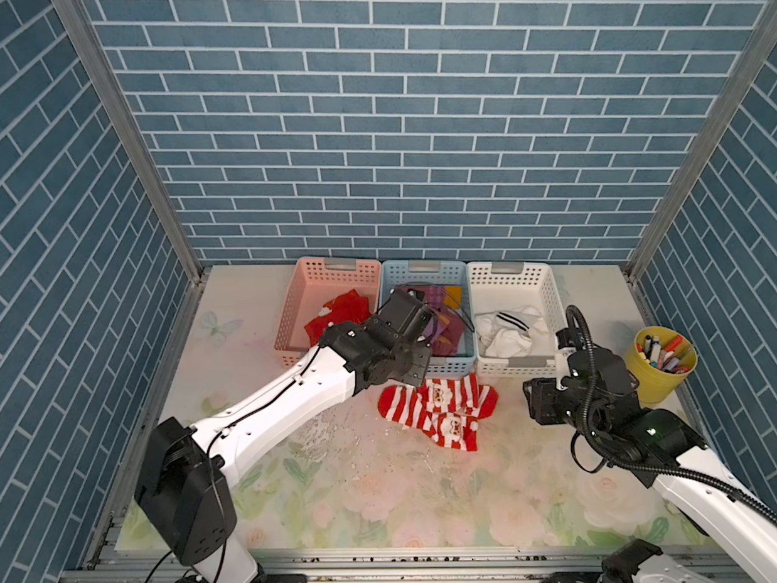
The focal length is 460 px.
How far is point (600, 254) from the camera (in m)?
1.240
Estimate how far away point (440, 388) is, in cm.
100.2
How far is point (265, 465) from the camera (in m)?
0.895
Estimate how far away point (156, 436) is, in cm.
44.7
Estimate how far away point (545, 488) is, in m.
0.877
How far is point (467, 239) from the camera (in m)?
1.190
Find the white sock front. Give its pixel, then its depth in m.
(525, 318), 1.073 m
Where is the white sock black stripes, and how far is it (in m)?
(511, 337), 1.005 m
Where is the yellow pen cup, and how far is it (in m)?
(662, 358), 0.924 m
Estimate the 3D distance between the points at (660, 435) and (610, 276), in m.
0.790
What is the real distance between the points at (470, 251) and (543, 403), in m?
0.607
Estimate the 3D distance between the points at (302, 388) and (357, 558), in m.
0.469
